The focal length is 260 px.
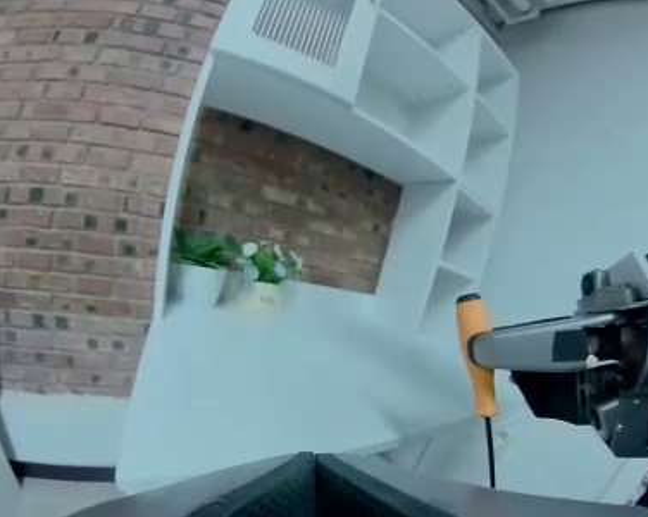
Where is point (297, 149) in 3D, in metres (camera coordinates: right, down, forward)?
(-0.082, -0.355, 0.845)

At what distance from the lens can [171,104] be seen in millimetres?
653

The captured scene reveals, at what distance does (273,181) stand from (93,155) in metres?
0.519

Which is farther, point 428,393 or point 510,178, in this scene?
point 510,178

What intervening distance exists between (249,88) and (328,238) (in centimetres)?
53.4

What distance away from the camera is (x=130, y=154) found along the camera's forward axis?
0.617m

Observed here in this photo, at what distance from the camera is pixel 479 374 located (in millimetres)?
168

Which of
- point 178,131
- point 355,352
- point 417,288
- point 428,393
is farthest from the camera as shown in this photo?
point 417,288

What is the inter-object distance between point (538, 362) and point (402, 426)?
21.0 centimetres

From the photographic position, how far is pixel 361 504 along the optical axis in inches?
2.40

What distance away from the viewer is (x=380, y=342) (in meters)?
0.657

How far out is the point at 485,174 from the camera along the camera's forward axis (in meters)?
0.967

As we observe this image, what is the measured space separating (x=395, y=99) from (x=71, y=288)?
47.81 inches

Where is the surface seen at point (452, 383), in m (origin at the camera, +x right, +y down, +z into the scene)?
(0.279, 0.252, 0.481)

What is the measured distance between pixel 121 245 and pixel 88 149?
11.25 inches

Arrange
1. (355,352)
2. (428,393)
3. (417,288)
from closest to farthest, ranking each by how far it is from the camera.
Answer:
1. (428,393)
2. (355,352)
3. (417,288)

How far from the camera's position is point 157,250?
68.0 cm

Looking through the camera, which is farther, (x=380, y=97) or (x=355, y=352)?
(x=380, y=97)

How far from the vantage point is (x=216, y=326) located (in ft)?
1.564

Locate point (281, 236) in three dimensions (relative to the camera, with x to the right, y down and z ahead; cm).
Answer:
(-13.6, -7.3, 85.8)

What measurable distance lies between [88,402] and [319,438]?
0.874 metres

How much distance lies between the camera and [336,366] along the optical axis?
1.418 ft

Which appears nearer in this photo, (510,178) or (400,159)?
(400,159)
